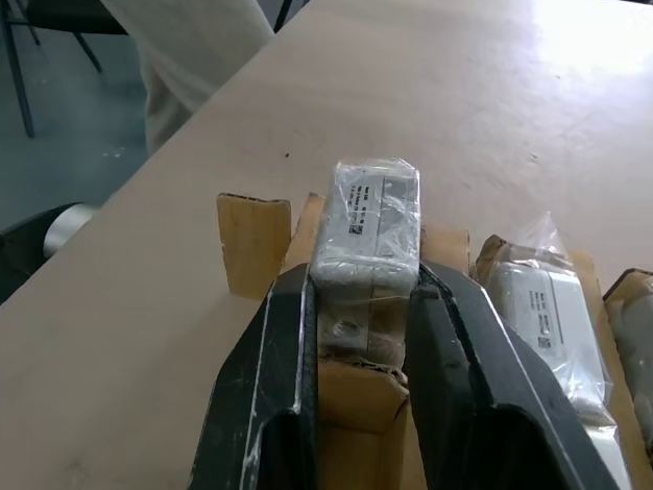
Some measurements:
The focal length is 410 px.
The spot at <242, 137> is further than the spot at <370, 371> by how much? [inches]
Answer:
5.3 in
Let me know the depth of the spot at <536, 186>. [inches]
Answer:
8.5 in
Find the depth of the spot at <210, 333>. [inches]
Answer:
5.8 in
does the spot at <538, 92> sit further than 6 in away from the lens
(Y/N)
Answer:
Y
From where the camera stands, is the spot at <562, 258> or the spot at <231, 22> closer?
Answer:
the spot at <562, 258>
